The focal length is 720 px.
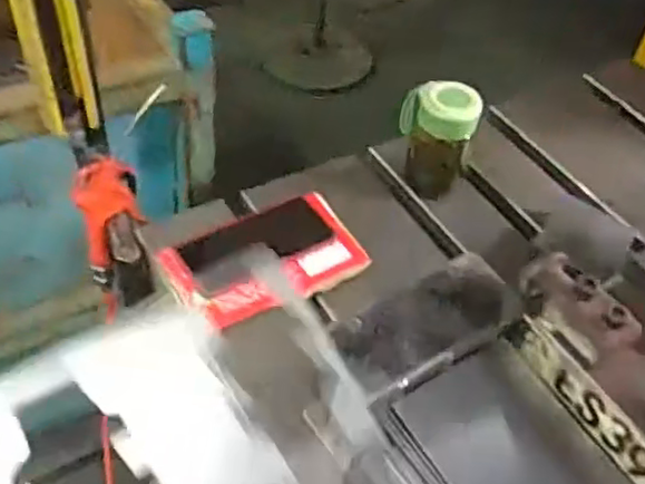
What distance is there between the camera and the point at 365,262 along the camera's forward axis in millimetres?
777

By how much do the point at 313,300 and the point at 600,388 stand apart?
300 mm

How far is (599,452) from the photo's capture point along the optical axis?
22.12 inches

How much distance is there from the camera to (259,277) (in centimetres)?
76.3

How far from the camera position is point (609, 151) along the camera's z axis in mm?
1034

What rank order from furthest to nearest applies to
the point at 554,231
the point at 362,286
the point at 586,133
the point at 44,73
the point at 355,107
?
the point at 355,107
the point at 586,133
the point at 554,231
the point at 362,286
the point at 44,73

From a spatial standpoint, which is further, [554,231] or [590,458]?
[554,231]

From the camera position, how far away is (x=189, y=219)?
2.640ft

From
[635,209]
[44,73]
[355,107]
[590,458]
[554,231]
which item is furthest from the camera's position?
[355,107]

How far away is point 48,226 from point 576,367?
81.6 centimetres

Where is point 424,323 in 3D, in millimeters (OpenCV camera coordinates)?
(81, 65, 576)

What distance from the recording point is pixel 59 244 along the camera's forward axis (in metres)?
1.116

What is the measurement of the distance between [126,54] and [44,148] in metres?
0.227

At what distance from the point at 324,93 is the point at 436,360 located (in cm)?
213.5

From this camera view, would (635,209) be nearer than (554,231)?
No

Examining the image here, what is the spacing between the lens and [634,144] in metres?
1.010

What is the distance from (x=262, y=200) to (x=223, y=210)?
0.150 feet

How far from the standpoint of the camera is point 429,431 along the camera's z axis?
59.9 centimetres

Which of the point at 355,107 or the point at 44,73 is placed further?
the point at 355,107

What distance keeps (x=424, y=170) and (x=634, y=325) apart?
0.389m

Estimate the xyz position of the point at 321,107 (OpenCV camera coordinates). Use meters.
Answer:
(-0.004, -0.456, 2.462)

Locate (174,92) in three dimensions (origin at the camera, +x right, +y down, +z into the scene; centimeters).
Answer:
(-20.6, -20.8, 100.4)

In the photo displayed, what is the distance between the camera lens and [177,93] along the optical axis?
3.354 ft
